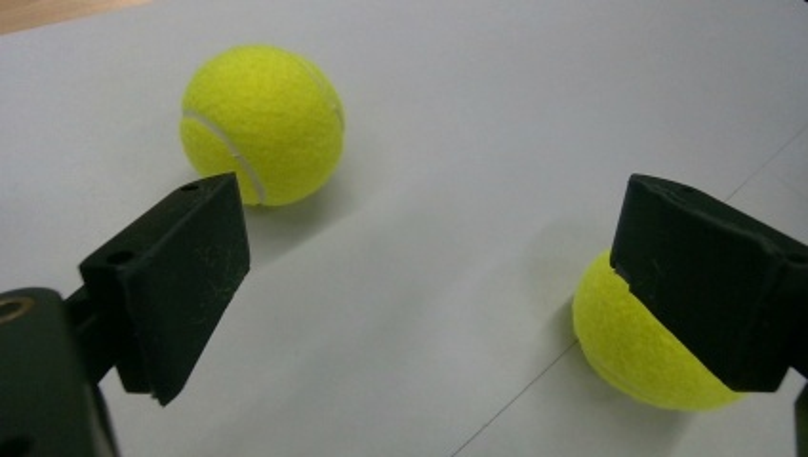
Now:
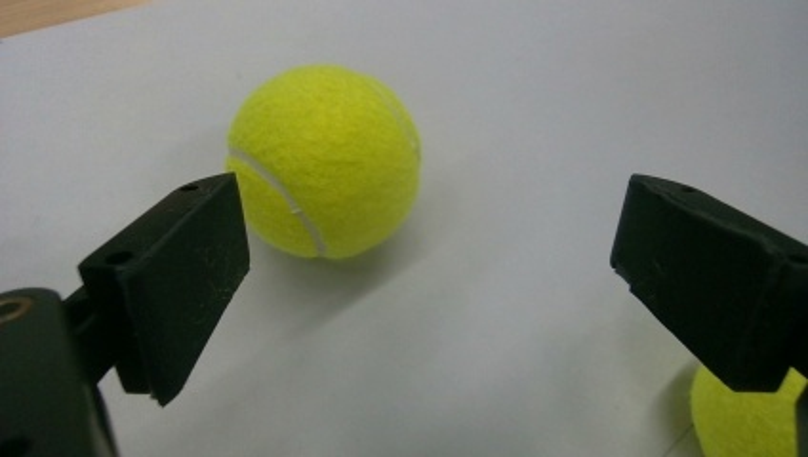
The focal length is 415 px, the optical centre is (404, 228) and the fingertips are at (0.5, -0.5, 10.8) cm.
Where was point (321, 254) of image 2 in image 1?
[260, 197]
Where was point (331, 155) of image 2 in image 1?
[261, 107]
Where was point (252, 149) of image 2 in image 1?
[199, 106]
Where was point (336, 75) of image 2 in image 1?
[267, 49]
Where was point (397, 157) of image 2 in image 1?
[317, 112]
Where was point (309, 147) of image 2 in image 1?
[244, 102]
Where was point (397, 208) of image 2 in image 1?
[321, 156]
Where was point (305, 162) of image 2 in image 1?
[241, 113]
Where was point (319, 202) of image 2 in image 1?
[253, 146]
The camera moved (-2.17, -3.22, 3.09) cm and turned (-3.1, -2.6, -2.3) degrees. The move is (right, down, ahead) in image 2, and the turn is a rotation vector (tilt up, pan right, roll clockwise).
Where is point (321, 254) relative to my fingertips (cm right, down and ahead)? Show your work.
Same point in image 1: (260, 197)
Lens distortion: small
Without the rotation = (260, 197) rotated by (3.1, 2.6, 2.3) degrees = (282, 170)
Shift in y = 170 - 254 = -84 px
Pixels from centre = 170 - 228 = -58 px
Depth = (focal length * move down - pixels from centre * move ahead) / shift = (415 * (-3.22) - (-58) * 3.09) / (-84) = (-1336.3 - (-179.22)) / (-84) = -1157.08 / (-84) = 13.8 cm
Right of the camera = (x - centre x) * depth / focal length = (321 - 404) * 13.8 / 415 = -2.8 cm
Down from the camera = (y - centre y) * depth / focal length = (254 - 228) * 13.8 / 415 = 0.9 cm
From the fingertips = (right, down, depth) - fingertips = (-2.8, 0.9, 13.8) - (0.5, -0.5, 10.8) = (-3.3, 1.4, 3.0) cm
Is that point where the fingertips would close? no
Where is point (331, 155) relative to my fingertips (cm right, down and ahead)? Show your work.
Same point in image 1: (261, 107)
Lens distortion: small
Without the rotation = (261, 107) rotated by (3.1, 2.6, 2.3) degrees = (285, 79)
Shift in y = 79 - 155 = -76 px
Pixels from centre = 79 - 228 = -149 px
Depth = (focal length * move down - pixels from centre * move ahead) / shift = (415 * (-3.22) - (-149) * 3.09) / (-76) = (-1336.3 - (-460.41)) / (-76) = -875.89 / (-76) = 11.5 cm
Right of the camera = (x - centre x) * depth / focal length = (331 - 404) * 11.5 / 415 = -2.0 cm
Down from the camera = (y - centre y) * depth / focal length = (155 - 228) * 11.5 / 415 = -2.0 cm
From the fingertips = (right, down, depth) - fingertips = (-2.0, -2.0, 11.5) - (0.5, -0.5, 10.8) = (-2.5, -1.5, 0.7) cm
Is that point where the fingertips would close? maybe
